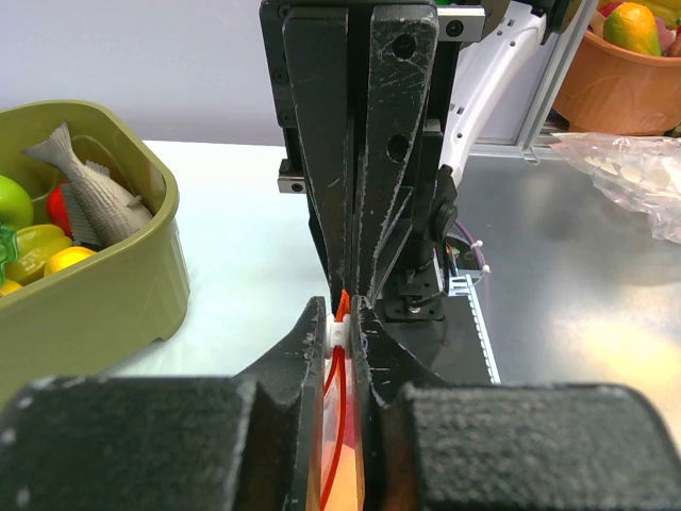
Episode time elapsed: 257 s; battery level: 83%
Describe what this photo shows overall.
A black gripper at the bottom of the view and another black robot gripper facing it meet around a small white piece with red cord-like strands. On the left is an olive green bin holding a toy fish and what look like toy fruits and vegetables. On the right are a grey surface, a clear plastic bag and an orange-brown container with more colorful produce.
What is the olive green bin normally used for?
It is used for holding and storing things.
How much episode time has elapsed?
257 seconds
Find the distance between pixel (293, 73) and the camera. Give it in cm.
In camera coordinates, pixel (293, 73) has a depth of 13.4 centimetres.
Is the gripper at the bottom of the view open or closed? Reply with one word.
Closed
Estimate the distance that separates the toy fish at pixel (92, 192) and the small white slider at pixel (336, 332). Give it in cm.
Measured point to point, the toy fish at pixel (92, 192) and the small white slider at pixel (336, 332) are 43.1 centimetres apart.
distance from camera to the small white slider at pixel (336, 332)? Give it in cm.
In camera coordinates, the small white slider at pixel (336, 332) has a depth of 13.9 centimetres.
